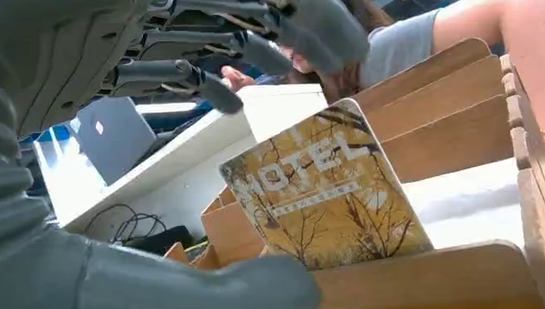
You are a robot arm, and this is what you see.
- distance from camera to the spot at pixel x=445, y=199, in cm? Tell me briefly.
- From the viewpoint of this photo, the spot at pixel x=445, y=199 is 12.6 cm away.
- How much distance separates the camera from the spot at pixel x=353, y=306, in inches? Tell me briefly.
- The range from the camera to the spot at pixel x=353, y=306 is 4.1 in.
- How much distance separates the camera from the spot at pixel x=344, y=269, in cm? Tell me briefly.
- In camera coordinates, the spot at pixel x=344, y=269 has a depth of 10.3 cm.
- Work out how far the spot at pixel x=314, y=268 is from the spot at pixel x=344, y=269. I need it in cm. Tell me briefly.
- Between the spot at pixel x=314, y=268 and the spot at pixel x=344, y=269, the distance is 1.4 cm.
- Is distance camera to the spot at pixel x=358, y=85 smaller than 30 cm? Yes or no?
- No.
